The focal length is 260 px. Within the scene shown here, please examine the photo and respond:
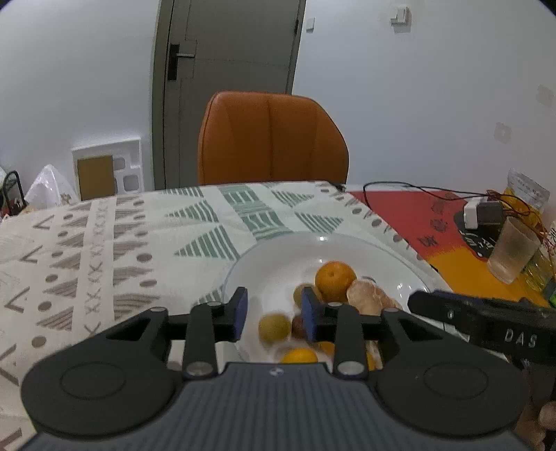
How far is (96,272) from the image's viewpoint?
237 millimetres

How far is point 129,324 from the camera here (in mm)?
78

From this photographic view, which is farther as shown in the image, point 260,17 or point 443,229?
point 260,17

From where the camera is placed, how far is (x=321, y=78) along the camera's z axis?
1.259 m

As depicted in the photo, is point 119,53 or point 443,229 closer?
point 443,229

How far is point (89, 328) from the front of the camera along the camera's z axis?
0.174 meters

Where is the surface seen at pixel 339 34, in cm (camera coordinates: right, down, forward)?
(33.3, -103.4, 103.1)

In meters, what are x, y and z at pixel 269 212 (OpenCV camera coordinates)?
(-0.010, -0.029, 0.385)

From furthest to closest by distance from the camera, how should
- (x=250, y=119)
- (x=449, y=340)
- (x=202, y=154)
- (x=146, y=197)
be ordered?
(x=250, y=119) → (x=202, y=154) → (x=146, y=197) → (x=449, y=340)

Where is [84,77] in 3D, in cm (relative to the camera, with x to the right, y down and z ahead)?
(-109.0, -88.0, 96.7)

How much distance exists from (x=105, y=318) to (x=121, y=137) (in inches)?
58.29

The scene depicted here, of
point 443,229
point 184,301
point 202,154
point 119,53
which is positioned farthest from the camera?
point 119,53

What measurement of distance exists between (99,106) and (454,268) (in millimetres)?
1716

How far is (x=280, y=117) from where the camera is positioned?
71.3 centimetres

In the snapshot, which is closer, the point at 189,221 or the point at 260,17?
the point at 189,221

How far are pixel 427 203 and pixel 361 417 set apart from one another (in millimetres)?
635

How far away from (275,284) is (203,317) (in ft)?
0.556

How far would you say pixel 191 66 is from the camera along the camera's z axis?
1.222m

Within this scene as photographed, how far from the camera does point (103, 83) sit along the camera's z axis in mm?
1044

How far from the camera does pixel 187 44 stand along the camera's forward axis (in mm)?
1133

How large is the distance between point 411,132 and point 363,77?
14.89 inches

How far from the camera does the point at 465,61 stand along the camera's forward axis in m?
0.526

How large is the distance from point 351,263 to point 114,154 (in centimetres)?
154.3
